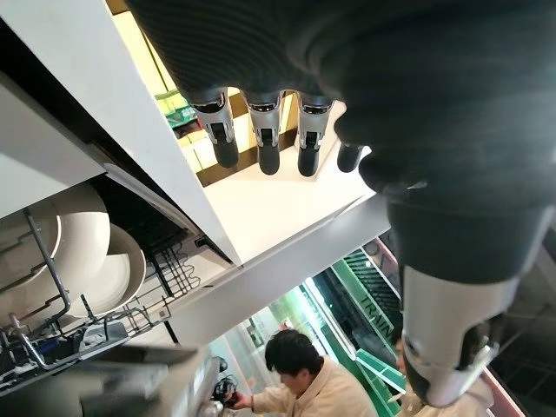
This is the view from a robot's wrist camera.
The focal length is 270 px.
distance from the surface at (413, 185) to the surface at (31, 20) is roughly 16.3 centimeters
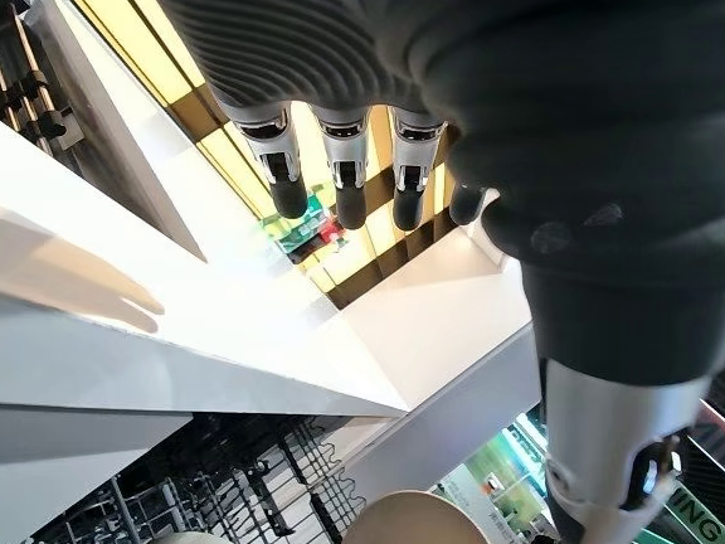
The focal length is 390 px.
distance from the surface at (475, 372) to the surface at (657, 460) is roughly 140.0 centimeters
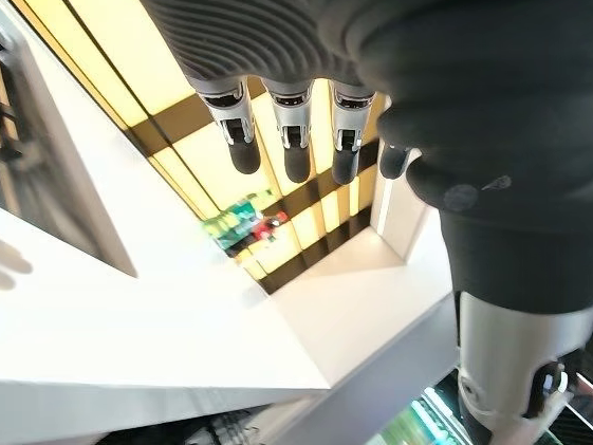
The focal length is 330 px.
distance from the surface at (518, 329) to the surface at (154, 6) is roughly 10.6 centimeters
